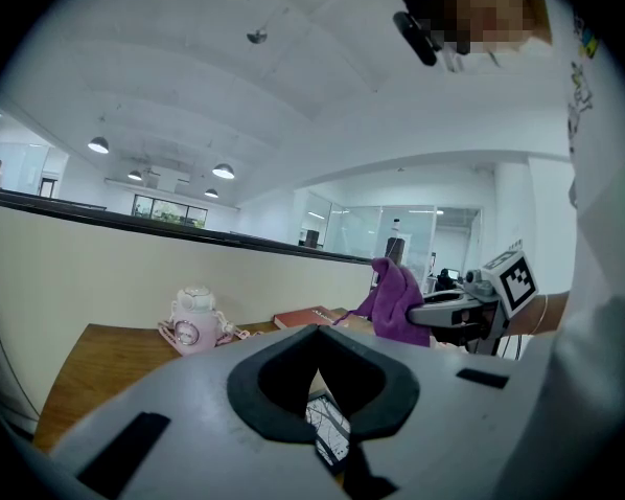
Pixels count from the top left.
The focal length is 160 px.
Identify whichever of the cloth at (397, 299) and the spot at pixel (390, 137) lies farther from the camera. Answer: spot at pixel (390, 137)
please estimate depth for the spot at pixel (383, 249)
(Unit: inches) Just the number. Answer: 135.8
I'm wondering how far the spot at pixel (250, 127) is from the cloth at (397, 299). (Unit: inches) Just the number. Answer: 169.6
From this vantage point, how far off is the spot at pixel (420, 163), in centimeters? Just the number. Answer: 139.7
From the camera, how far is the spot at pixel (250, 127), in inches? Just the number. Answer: 116.5
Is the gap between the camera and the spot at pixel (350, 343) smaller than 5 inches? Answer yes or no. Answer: yes
